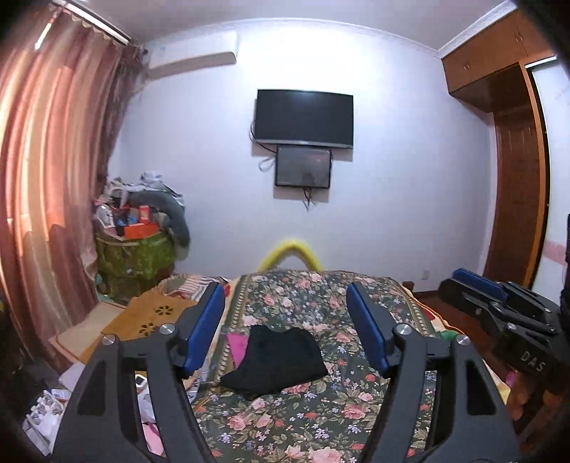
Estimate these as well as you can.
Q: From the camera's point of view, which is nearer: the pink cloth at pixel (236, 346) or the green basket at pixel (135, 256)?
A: the pink cloth
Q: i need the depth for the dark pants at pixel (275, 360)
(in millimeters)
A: 495 mm
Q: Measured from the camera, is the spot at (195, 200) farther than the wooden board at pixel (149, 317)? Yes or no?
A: yes
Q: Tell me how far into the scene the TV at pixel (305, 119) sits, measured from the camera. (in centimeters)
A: 142.2 cm
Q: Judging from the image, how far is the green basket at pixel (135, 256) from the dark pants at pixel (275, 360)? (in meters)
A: 1.250 m
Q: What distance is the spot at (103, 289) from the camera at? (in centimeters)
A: 132.6 cm
